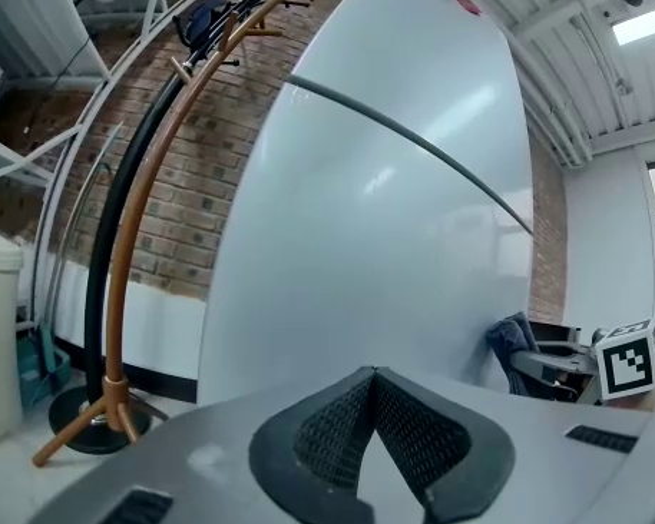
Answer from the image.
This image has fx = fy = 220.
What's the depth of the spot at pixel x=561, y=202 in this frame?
Around 162.9 centimetres.
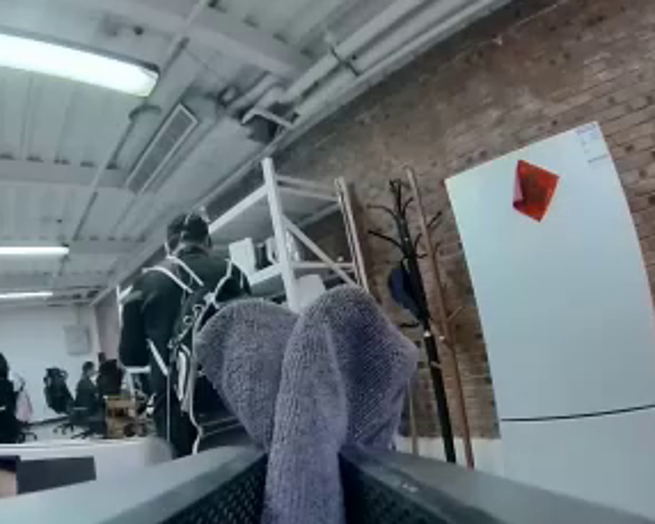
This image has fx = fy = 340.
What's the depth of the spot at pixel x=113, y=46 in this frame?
Around 163.1 centimetres.
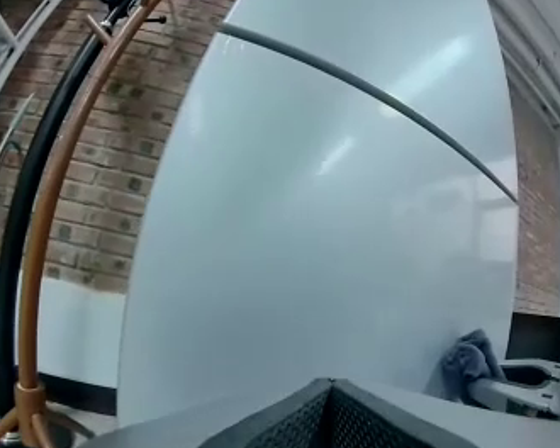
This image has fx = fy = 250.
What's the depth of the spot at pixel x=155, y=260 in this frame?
Around 17.0 centimetres.
